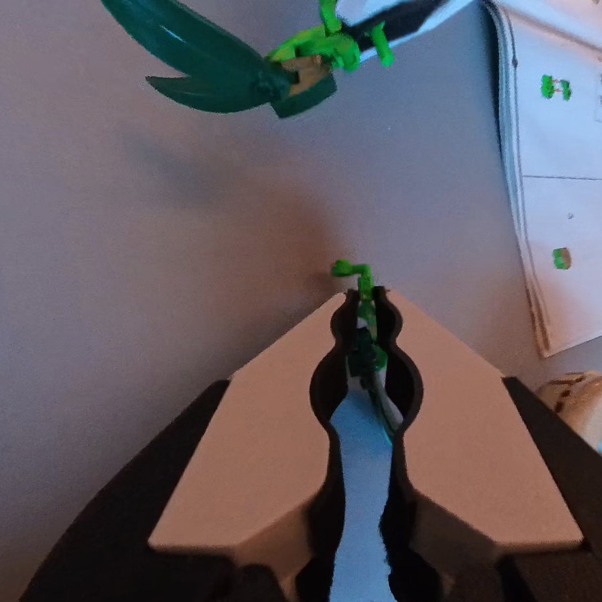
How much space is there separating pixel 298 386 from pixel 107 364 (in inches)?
2.23

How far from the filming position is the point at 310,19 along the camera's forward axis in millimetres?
175

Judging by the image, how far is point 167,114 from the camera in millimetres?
143

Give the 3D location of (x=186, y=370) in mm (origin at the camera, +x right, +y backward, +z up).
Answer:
(-31, -132, -21)

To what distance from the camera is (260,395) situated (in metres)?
0.093

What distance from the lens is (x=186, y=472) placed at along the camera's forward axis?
7.7cm

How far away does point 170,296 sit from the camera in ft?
0.438

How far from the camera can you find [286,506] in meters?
0.068

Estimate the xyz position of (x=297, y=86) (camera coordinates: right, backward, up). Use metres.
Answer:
(0.001, -0.113, 0.051)

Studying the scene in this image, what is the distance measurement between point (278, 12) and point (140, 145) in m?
0.076

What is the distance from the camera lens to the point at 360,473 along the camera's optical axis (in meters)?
0.152

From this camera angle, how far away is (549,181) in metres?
0.238

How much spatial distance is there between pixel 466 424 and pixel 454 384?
12 mm

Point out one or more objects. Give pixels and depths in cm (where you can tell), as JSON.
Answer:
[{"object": "small green leaf branch", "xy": [362, 320]}, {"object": "open instruction booklet", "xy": [580, 178], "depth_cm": 25.5}]
